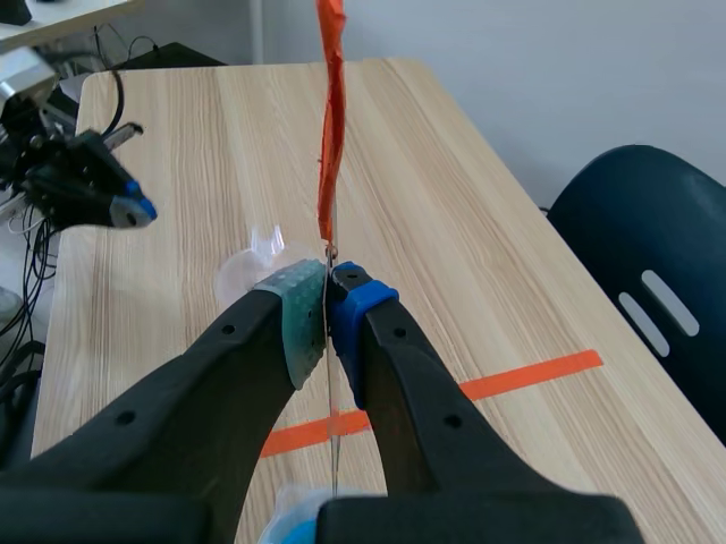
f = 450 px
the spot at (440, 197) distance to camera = 25 inches
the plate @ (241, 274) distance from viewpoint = 20 inches
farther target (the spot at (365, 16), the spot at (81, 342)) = the spot at (365, 16)
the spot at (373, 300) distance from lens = 4 inches
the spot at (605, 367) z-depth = 19 inches
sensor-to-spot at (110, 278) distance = 19 inches
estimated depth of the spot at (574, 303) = 21 inches
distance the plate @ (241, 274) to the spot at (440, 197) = 12 inches
